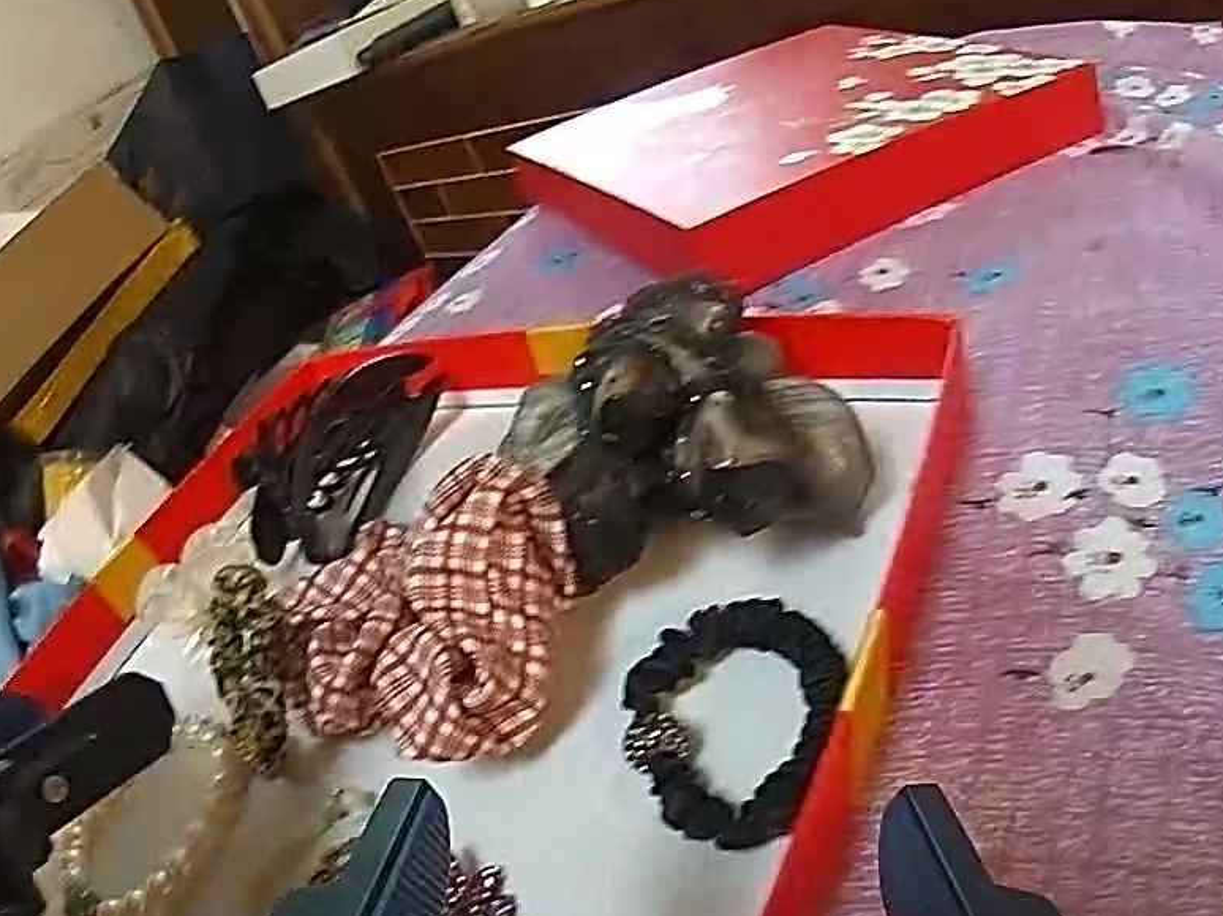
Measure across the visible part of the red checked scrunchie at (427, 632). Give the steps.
Physical span ~ 6.5 cm
Edge pixels: (298, 640), (570, 591)
Span in the image = sqrt((570 - 298)**2 + (640 - 591)**2) = 276 px
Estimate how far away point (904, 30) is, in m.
0.699
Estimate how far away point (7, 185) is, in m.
1.205
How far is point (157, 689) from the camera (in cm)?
18.4
